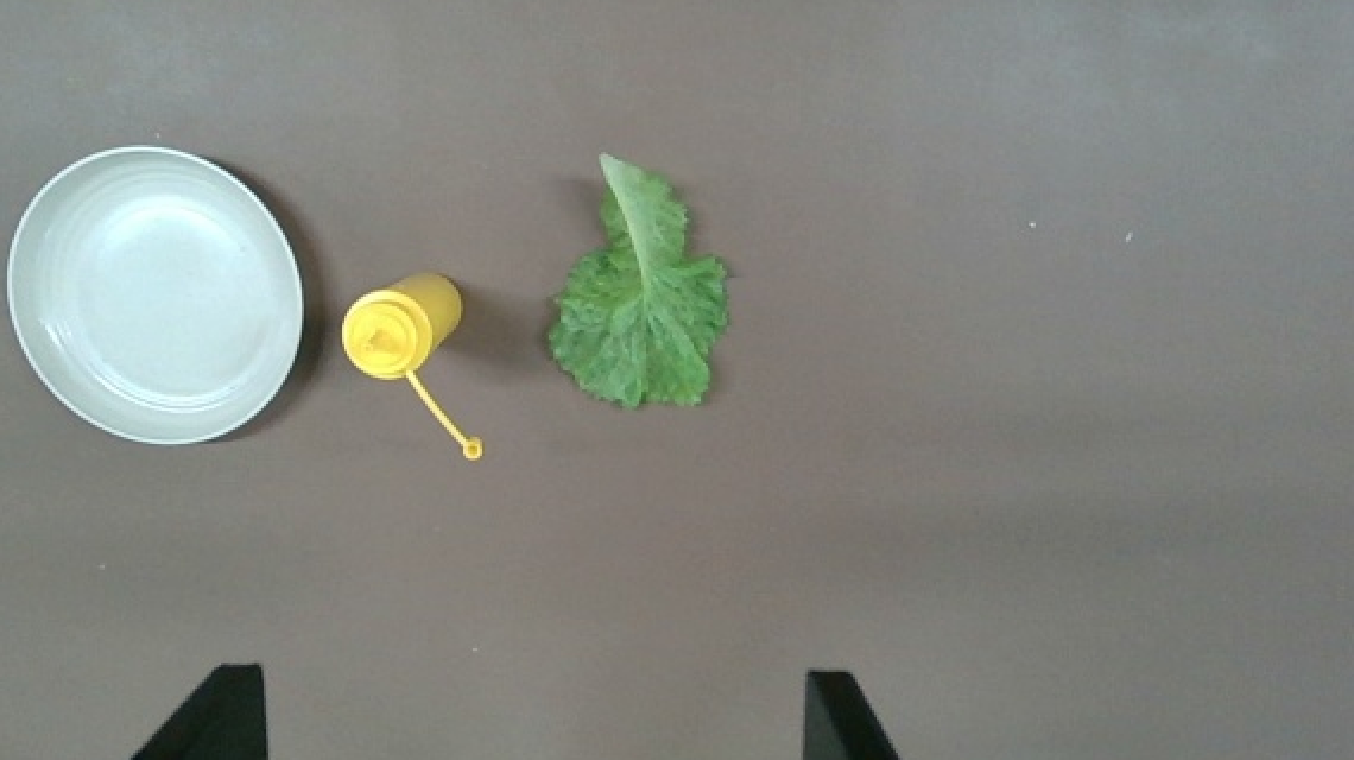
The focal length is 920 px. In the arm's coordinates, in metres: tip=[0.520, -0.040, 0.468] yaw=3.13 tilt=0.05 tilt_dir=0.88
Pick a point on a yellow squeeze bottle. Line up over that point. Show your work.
Yellow squeeze bottle: at (395, 328)
Where the gripper would land: (603, 340)
Error right in the image ≈ -0.104 m
Error up in the image ≈ 0.026 m
Image right, in the arm's axes = (cos(yaw), sin(yaw)) = (cos(3.13), sin(3.13)) = (-1.000, 0.012)
Image up, in the arm's axes = (-sin(yaw), cos(yaw)) = (-0.012, -1.000)
Move = error right × image right + error up × image up = -0.104 × (-1.000, 0.012) + 0.026 × (-0.012, -1.000) = (0.104, -0.027) m
Target = tip + move = (0.520, -0.040) + (0.104, -0.027) = (0.624, -0.067) m
Length of the move = √(0.104² + (-0.027)²) = 0.107 m
Already lined up (within 0.02 m)? 0.107 ≥ 0.02, so no
